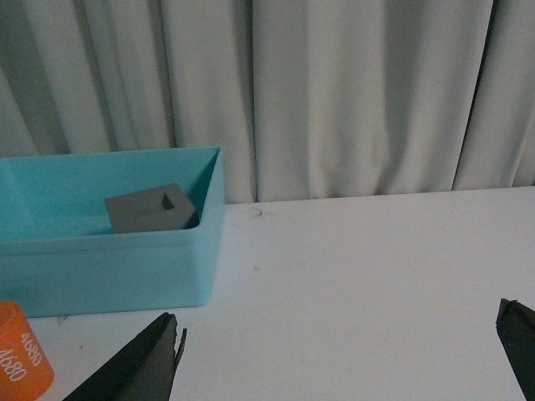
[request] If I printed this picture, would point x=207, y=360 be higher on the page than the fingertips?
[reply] No.
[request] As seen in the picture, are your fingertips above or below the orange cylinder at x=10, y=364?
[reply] Above.
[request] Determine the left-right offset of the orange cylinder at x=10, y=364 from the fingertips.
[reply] 9.0 in left.
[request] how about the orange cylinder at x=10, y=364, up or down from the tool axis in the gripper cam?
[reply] Down.
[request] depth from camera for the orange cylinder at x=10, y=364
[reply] Approximately 12.2 in.
